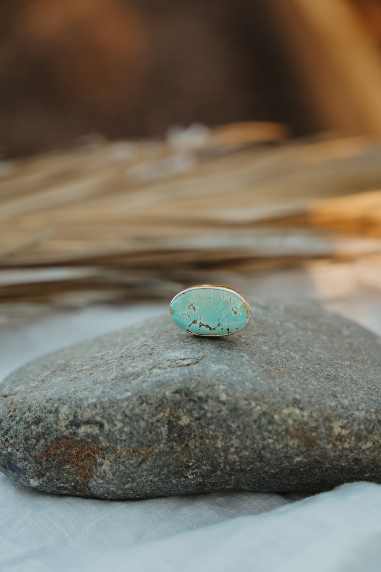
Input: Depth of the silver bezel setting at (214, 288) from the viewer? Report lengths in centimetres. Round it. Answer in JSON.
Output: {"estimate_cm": 20}
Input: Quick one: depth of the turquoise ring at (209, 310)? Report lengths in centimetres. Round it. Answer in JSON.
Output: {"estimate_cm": 20}
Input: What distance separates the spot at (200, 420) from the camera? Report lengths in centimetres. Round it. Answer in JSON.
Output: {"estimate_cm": 18}
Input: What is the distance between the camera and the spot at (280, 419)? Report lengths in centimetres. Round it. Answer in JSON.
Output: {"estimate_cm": 18}
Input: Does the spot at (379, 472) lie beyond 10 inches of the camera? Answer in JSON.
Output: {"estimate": false}
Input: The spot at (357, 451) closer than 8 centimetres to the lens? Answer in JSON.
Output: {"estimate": false}
